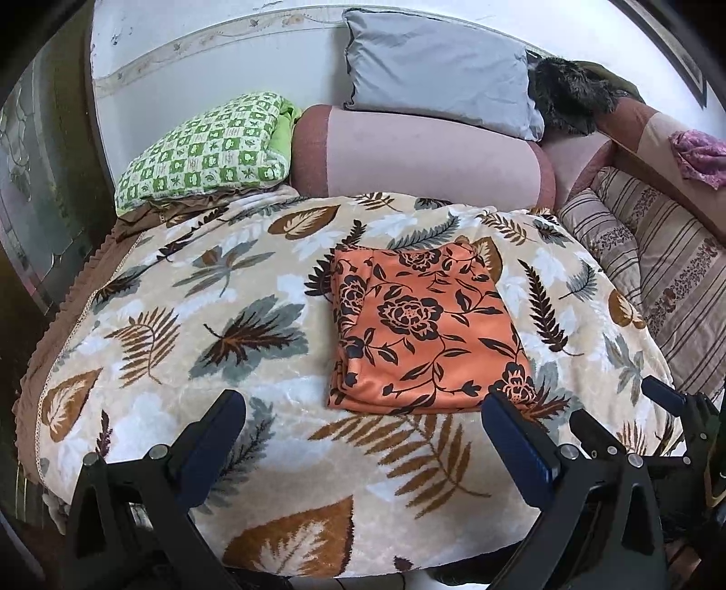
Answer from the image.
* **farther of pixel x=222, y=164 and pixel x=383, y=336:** Pixel x=222, y=164
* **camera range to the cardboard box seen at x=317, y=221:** Not in view
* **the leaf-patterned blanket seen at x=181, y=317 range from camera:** 0.367 m
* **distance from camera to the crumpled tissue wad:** Not found
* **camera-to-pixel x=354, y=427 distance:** 0.282 m
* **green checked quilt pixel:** x=209, y=145
